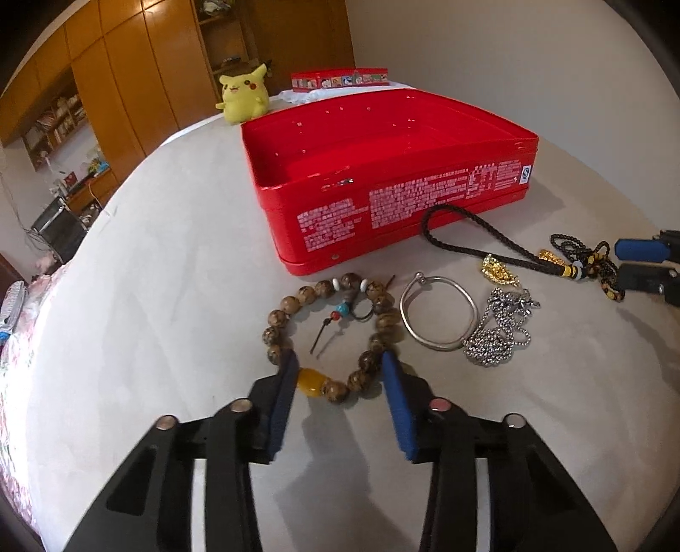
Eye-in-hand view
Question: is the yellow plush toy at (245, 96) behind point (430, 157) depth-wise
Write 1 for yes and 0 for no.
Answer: 1

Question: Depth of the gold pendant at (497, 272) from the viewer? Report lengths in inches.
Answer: Approx. 5.8 in

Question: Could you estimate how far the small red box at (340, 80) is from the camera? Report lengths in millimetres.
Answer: Approx. 552 mm

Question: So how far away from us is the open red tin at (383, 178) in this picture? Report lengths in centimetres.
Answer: Approx. 13.8 cm

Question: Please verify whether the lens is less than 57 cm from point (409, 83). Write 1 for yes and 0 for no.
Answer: 0

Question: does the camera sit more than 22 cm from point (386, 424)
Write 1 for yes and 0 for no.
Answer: 0

